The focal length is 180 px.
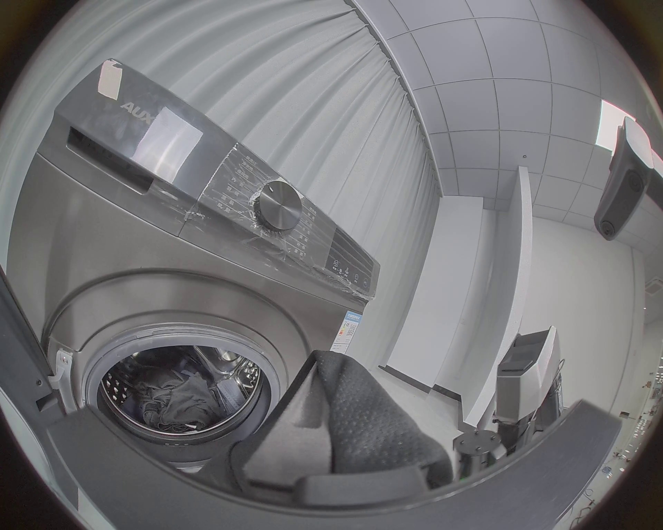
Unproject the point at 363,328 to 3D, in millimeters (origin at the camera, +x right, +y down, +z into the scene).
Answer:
(294, 569, 1524)

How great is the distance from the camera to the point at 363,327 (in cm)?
151.3

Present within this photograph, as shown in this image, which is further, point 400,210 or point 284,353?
point 400,210

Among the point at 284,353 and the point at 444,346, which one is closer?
the point at 284,353

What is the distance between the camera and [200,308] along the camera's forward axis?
0.17m

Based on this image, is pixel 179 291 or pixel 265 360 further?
pixel 265 360

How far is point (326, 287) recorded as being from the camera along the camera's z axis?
11.40 inches

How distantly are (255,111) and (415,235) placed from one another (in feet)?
6.44

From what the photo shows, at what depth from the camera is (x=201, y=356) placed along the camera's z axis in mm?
409

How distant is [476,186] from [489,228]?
681 millimetres

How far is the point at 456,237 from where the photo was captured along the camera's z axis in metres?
2.28

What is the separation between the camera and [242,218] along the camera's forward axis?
0.564 ft

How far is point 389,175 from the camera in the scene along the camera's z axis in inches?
52.26

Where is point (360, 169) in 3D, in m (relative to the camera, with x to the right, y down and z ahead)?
(0.192, -0.614, 1.070)

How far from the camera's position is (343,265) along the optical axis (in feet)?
1.00

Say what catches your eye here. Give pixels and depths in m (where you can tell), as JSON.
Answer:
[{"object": "dark grey knitted cloth", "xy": [376, 407]}, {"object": "blue-and-white rectangular paper sticker", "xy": [347, 330], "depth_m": 0.367}, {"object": "grey steel front-loading washing machine", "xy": [173, 228], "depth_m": 0.131}]

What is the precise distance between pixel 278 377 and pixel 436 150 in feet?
9.05

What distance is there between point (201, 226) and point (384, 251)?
146.9cm
